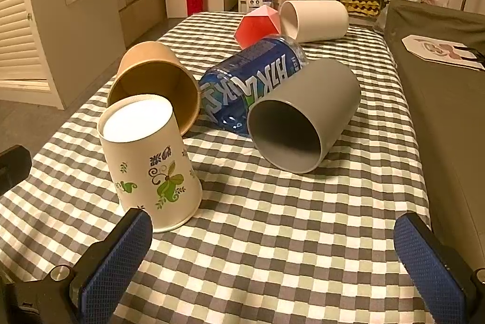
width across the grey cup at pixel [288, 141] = 6.5cm
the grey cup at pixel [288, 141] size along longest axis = 11.2cm
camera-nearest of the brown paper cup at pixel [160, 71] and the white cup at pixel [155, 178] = The white cup
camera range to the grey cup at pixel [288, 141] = 27.3cm
